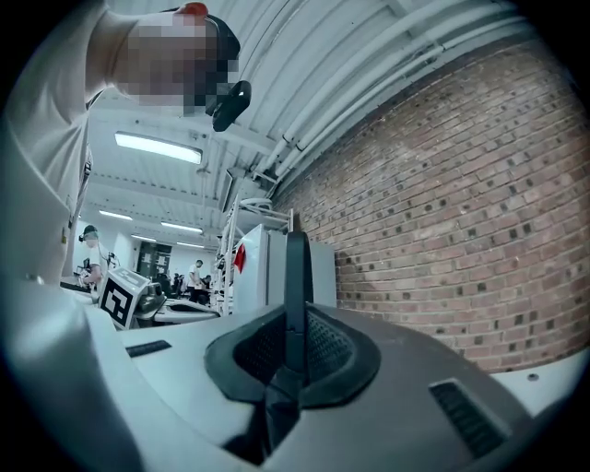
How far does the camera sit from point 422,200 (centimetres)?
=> 57.0
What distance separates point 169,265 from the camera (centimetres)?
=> 410.6
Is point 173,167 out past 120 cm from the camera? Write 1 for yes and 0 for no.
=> 1
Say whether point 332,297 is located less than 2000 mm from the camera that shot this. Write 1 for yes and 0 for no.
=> 1
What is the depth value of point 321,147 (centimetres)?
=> 137.1
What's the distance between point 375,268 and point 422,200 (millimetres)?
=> 463
